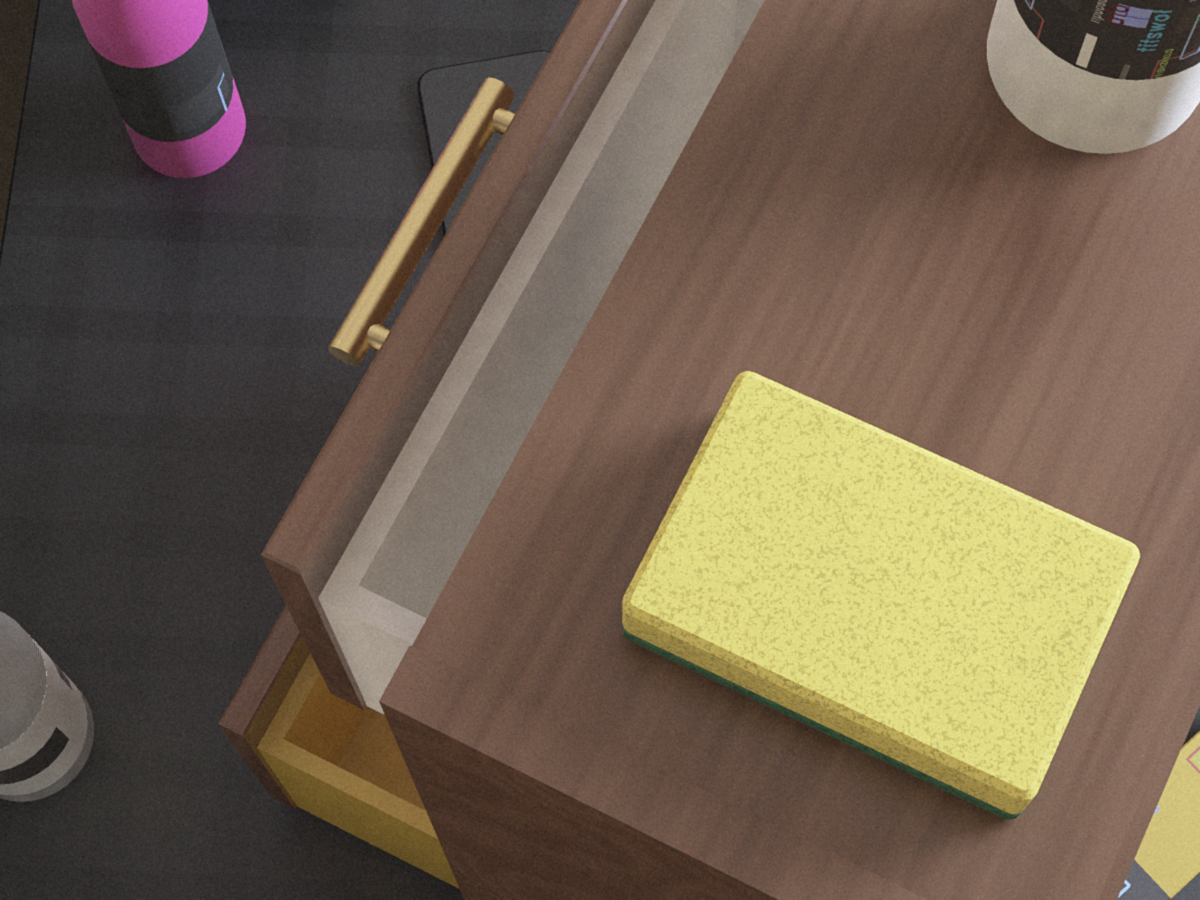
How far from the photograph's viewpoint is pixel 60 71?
122.9 centimetres

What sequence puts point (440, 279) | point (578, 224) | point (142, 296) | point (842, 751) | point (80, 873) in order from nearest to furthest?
point (842, 751) → point (440, 279) → point (578, 224) → point (80, 873) → point (142, 296)

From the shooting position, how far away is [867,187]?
24.33 inches

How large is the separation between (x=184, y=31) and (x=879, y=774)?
646mm

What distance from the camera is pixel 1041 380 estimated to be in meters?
0.598

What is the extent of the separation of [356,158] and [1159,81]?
0.681m

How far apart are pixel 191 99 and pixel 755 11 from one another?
1.479 ft

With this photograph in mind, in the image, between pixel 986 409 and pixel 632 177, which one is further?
pixel 632 177

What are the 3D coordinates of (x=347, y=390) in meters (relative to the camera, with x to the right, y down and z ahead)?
(-0.127, -0.030, 1.164)

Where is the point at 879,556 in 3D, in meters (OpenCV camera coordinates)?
(0.067, 0.025, 0.556)

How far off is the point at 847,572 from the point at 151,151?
0.716 metres

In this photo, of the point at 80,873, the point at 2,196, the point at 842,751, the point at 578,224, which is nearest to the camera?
the point at 842,751

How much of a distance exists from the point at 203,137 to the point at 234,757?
0.313 meters

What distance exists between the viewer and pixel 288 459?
115.2 cm

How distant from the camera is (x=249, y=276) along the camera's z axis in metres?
1.186

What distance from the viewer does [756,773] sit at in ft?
1.852

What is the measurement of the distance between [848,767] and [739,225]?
14.7cm

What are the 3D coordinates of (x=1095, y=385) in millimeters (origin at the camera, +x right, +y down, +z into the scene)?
(127, -17, 598)

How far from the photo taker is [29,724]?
100.9cm

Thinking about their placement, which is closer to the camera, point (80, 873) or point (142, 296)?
point (80, 873)

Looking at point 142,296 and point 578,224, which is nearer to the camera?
point 578,224

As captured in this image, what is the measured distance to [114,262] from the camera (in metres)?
1.190

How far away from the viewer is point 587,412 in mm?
597
